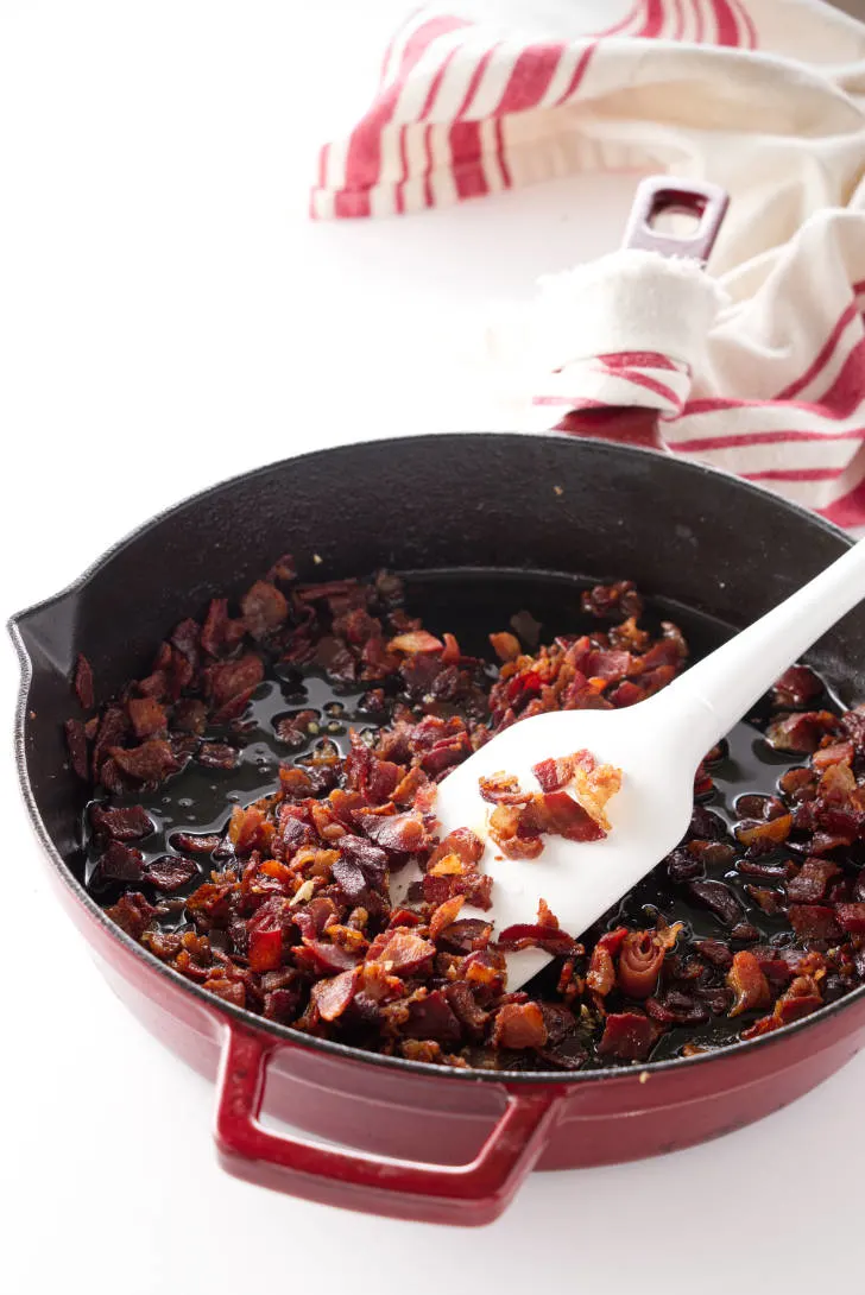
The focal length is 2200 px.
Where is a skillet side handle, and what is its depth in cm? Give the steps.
Pixel: (373, 1172)
Opposite edges: (218, 1125), (523, 1177)
Size in the image = sqrt((523 - 218)^2 + (1177 - 1125)^2) = 309 px
Physical size ≈ 8.7 cm
Distance = focal length * physical size / size in the image = 2200 * 8.7 / 309 = 61.9 cm
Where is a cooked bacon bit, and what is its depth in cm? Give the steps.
Pixel: (538, 939)
Opposite edges: (502, 933), (581, 946)
Size in the image = sqrt((581 - 502)^2 + (946 - 933)^2) = 80 px
Physical size ≈ 2.8 cm
Distance = focal length * physical size / size in the image = 2200 * 2.8 / 80 = 77.0 cm
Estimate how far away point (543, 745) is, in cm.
80.2
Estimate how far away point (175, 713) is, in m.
0.885
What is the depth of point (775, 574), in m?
0.931
